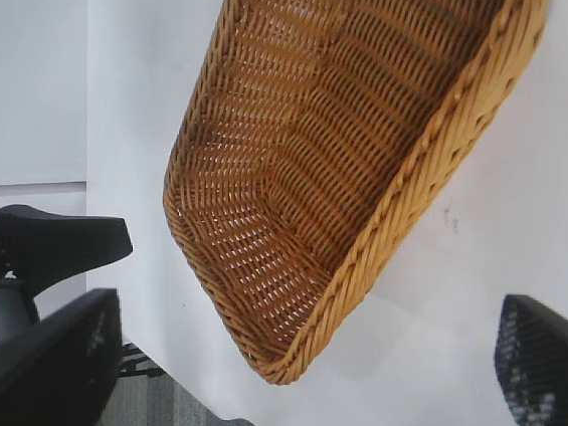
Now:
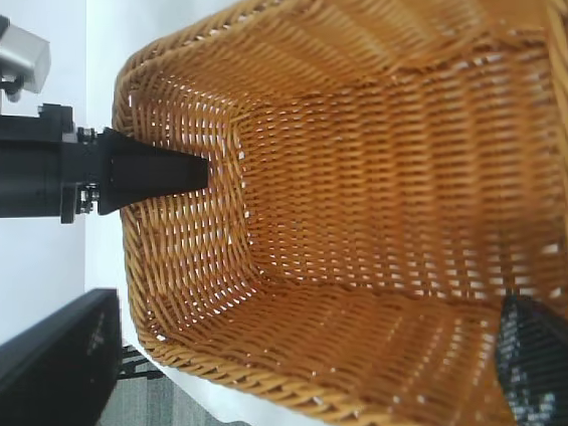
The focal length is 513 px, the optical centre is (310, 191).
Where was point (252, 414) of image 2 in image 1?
[252, 410]
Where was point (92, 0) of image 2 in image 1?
out of view
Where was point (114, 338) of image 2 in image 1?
on the gripper
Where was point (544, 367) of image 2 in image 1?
on the gripper
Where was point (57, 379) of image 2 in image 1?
on the gripper
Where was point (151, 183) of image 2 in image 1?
moved
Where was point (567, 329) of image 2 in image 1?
on the gripper
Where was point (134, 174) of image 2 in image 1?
moved
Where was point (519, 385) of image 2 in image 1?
on the gripper
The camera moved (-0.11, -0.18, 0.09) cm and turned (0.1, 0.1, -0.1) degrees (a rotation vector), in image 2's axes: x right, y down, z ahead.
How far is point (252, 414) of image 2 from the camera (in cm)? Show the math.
In image 1: (252, 410)
Lens distortion: small
Corrected for the turn = (252, 410) rotated by (-0.1, -0.1, 0.1) degrees = (251, 411)
Parallax in y = 411 - 414 = -3 px, too small to triangulate
Estimated depth ≈ 46.8 cm
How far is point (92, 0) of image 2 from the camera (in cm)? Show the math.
In image 1: out of view, so can't triangulate
Estimated depth ≈ 69.4 cm
